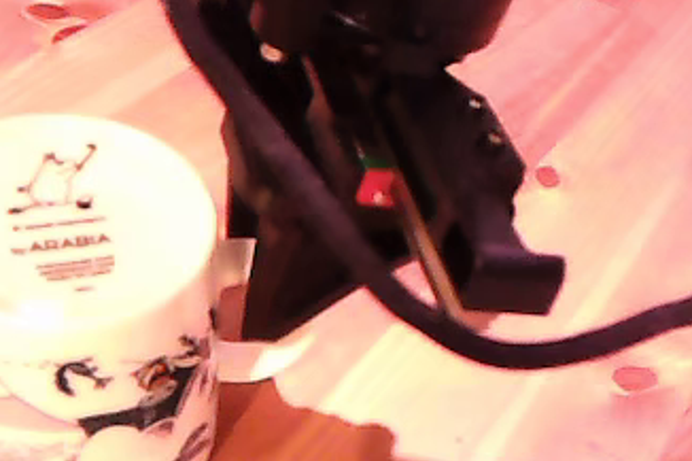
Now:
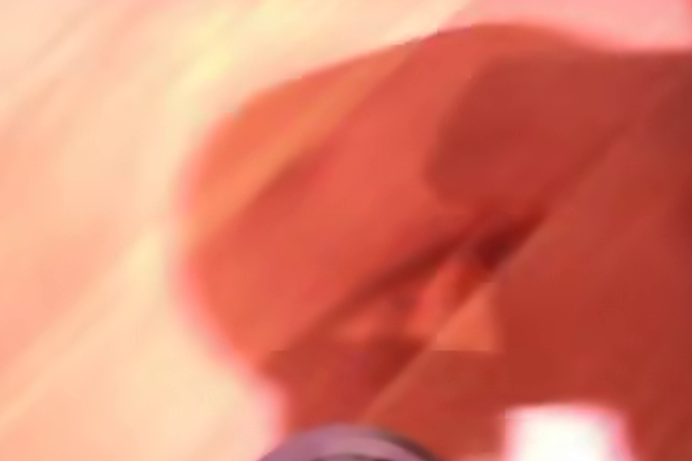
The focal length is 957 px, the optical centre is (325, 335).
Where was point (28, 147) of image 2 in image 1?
out of view
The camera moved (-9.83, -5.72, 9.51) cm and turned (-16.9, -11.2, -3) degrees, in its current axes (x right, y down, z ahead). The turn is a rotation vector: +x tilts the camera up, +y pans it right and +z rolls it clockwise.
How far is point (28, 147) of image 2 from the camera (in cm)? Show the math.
Match in image 1: out of view, so can't triangulate
Estimated depth ≈ 19.7 cm
